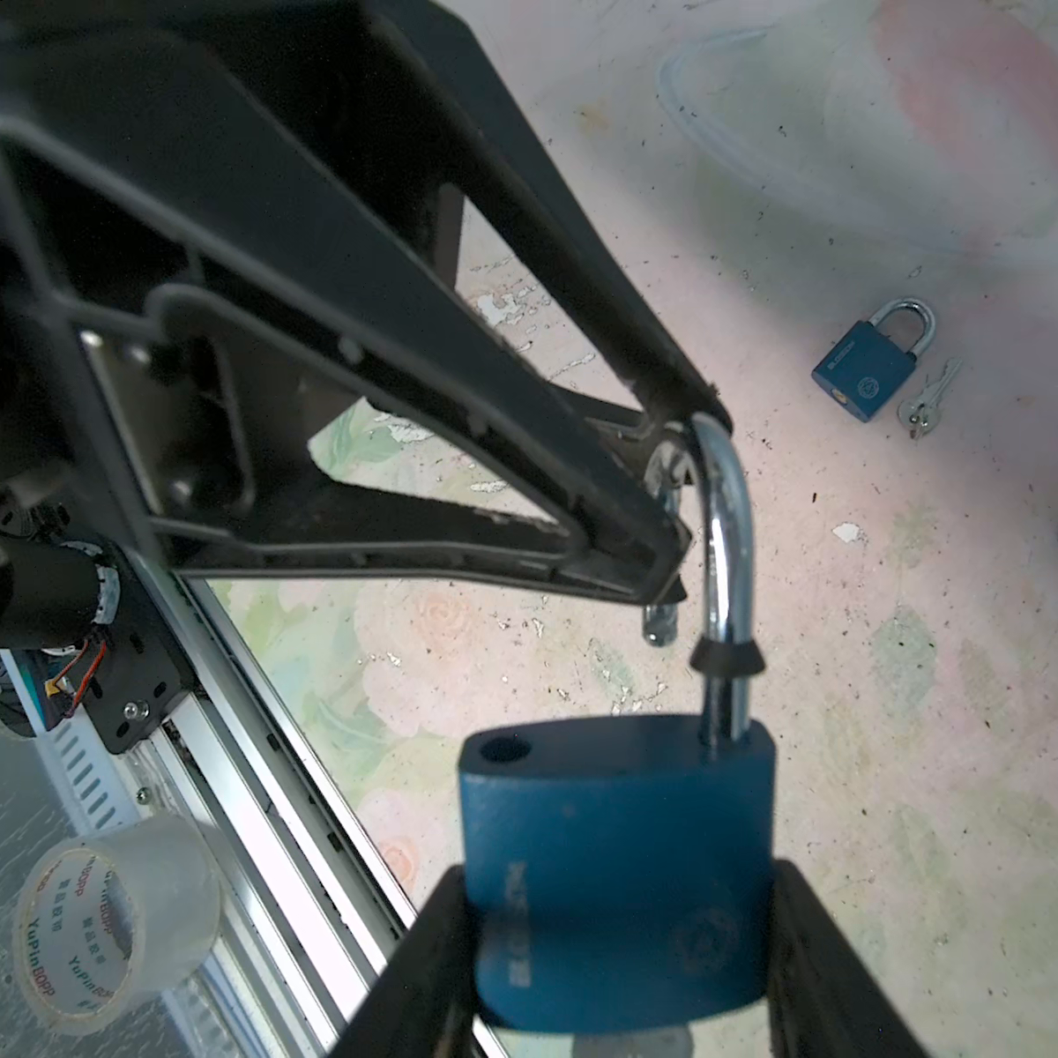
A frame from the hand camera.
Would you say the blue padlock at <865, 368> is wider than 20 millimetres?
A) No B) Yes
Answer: B) Yes
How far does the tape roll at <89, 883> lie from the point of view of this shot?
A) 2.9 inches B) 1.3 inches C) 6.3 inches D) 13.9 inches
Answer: D) 13.9 inches
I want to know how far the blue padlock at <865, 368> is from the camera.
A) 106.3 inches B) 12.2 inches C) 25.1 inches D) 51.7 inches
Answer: B) 12.2 inches
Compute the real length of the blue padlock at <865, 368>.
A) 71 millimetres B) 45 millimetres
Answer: A) 71 millimetres
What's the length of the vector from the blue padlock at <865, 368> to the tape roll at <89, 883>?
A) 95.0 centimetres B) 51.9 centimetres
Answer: B) 51.9 centimetres
